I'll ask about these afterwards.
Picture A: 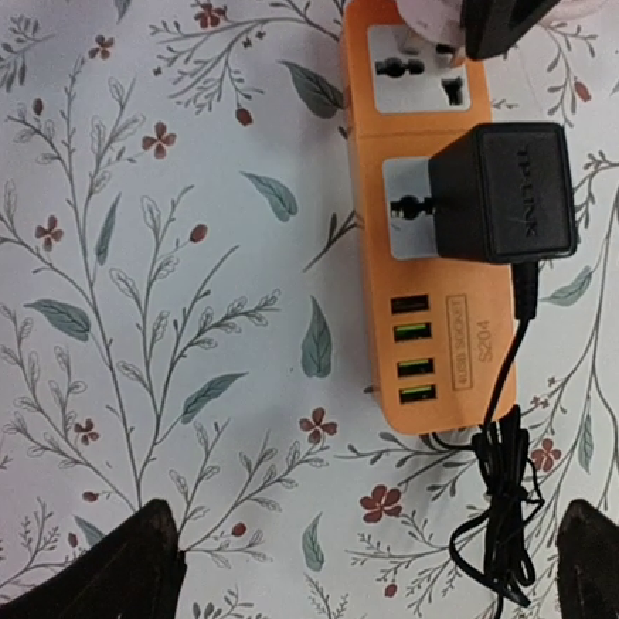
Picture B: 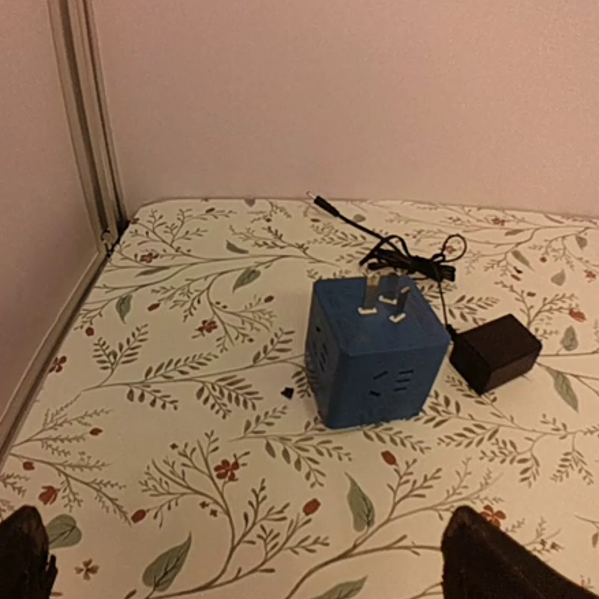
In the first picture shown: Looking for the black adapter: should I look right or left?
right
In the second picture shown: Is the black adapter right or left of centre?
right
